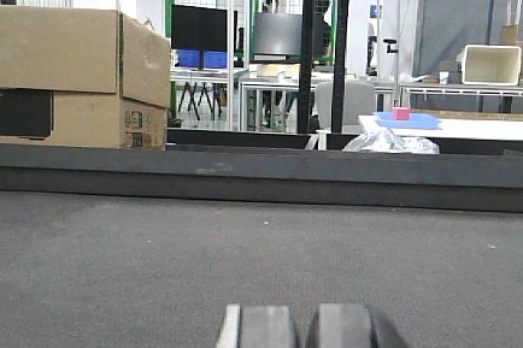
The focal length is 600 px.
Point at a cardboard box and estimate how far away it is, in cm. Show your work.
Location: (81, 71)
Opposite edges: (39, 144), (45, 9)
Size in pixels = √((45 − 39)² + (144 − 9)²) = 135 px
Actual size ≈ 21.1 cm
Depth = focal length × actual size / size in pixels = 600 × 21.1 / 135 = 93.8 cm
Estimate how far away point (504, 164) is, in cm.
90.9
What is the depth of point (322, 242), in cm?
75.9
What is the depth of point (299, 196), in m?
0.937
